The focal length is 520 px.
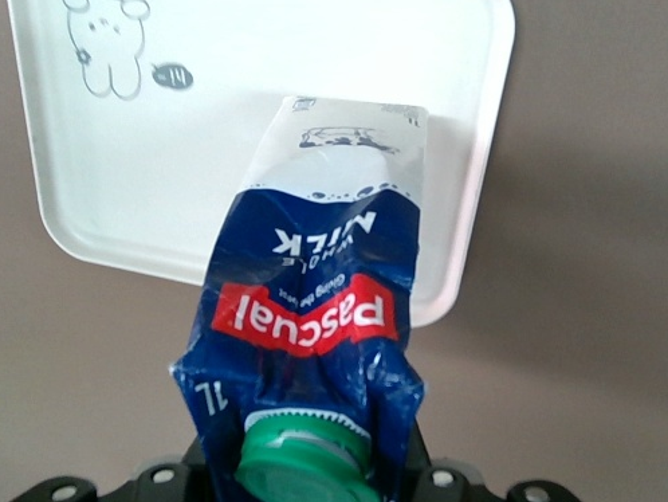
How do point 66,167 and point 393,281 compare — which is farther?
point 66,167

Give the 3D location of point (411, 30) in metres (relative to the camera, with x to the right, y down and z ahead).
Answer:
(0.043, -0.123, 0.286)

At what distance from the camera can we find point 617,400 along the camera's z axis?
1.146ft

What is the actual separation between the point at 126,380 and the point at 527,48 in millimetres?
400

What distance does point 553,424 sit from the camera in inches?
14.55

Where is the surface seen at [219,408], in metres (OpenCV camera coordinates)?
(-0.026, 0.036, 0.119)

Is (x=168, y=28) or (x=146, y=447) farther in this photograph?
(x=146, y=447)

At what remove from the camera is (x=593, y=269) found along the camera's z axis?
1.041 feet

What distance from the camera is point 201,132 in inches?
13.47

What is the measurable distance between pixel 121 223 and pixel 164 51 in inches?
5.17

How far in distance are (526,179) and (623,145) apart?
0.180 feet

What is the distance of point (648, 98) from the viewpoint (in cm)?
27.3

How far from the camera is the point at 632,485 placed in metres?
0.374

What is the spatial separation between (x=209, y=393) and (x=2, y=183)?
0.370m

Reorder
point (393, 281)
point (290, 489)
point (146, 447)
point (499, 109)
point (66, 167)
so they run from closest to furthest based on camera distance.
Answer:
point (290, 489), point (393, 281), point (499, 109), point (66, 167), point (146, 447)

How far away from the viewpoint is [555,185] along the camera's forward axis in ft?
0.995

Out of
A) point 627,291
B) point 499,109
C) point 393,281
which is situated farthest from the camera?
point 627,291

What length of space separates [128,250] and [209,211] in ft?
0.263

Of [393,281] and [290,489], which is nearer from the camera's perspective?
[290,489]

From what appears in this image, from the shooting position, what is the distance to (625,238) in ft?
1.001

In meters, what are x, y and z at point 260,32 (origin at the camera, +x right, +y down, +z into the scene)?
(-0.043, -0.130, 0.308)

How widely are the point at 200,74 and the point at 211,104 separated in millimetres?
19

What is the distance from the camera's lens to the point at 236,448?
12.4 centimetres
